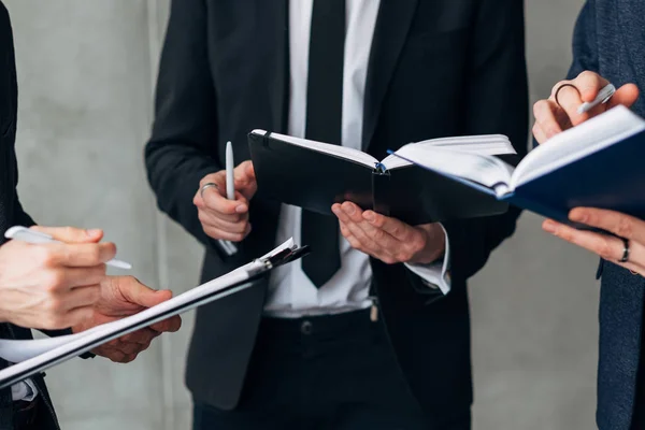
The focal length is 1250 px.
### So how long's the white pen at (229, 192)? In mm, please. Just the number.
136

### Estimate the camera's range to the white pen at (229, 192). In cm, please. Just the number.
138.9

